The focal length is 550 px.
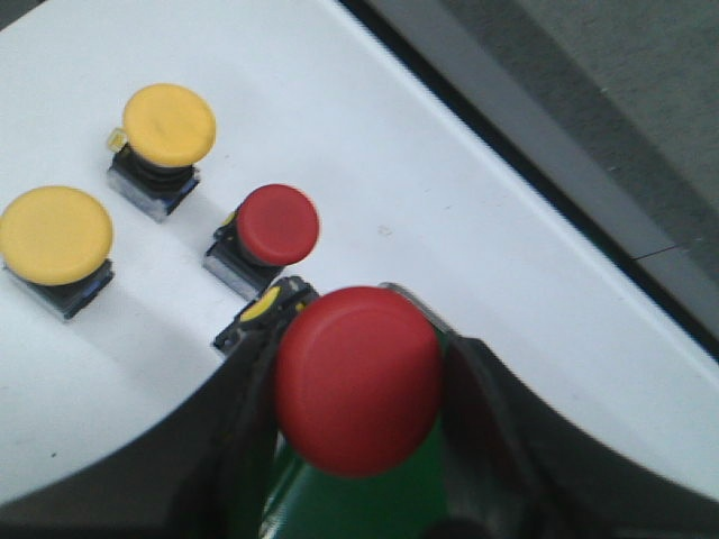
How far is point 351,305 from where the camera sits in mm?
117

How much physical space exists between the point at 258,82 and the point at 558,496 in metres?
0.324

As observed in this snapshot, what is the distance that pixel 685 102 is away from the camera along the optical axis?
37.8 cm

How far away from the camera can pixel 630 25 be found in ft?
1.229

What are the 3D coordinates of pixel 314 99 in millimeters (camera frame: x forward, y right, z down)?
(364, -31, -96)

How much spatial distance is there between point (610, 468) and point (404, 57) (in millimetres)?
372

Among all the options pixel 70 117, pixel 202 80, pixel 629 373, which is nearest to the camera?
pixel 70 117

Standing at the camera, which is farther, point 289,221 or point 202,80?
point 202,80

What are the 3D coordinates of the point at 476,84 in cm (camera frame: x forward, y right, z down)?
(39.6, 8.3, -11.5)

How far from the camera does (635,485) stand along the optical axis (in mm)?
69

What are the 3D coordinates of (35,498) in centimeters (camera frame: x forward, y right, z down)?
(6.3, -3.7, 2.9)

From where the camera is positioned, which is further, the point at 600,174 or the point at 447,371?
the point at 600,174

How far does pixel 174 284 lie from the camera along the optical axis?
0.293 meters

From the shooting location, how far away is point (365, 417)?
0.364 ft

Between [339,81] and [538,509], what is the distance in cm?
34.1

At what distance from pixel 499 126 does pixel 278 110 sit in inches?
6.67

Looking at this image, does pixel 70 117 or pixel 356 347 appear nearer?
pixel 356 347

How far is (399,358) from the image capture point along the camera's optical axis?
11.6 centimetres

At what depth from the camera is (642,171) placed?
1.202 ft

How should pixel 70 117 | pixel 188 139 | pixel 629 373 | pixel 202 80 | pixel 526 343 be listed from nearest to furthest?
1. pixel 188 139
2. pixel 70 117
3. pixel 202 80
4. pixel 526 343
5. pixel 629 373

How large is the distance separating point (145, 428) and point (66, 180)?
0.131m

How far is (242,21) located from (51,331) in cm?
21.9

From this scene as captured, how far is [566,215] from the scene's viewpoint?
43.5cm
